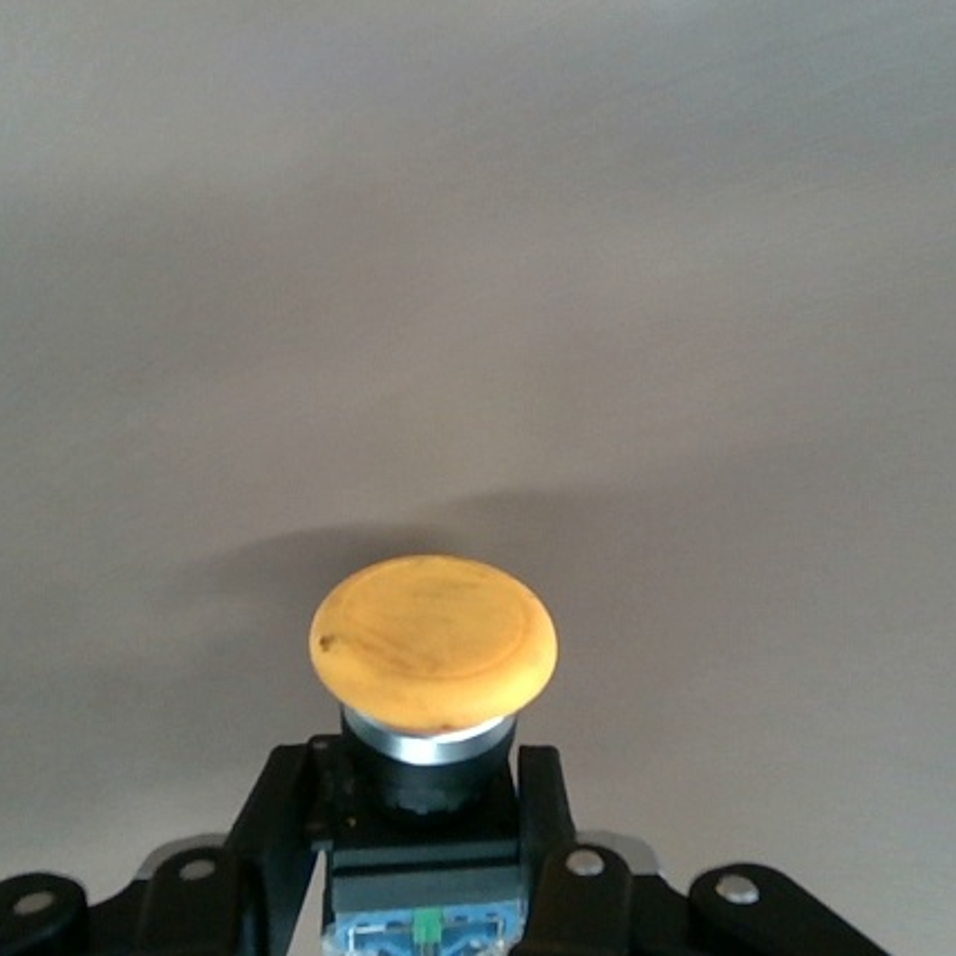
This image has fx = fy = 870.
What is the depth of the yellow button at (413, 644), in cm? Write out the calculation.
Physical size ≈ 3.8 cm
Edge pixels: (312, 644), (556, 644)
Size in pixels = 556 − 312 = 244 px
Distance = focal length × physical size / size in pixels = 870 × 3.8 / 244 = 13.5 cm
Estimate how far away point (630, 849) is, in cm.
21.9
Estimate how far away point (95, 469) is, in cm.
16.3
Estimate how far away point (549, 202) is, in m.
0.153
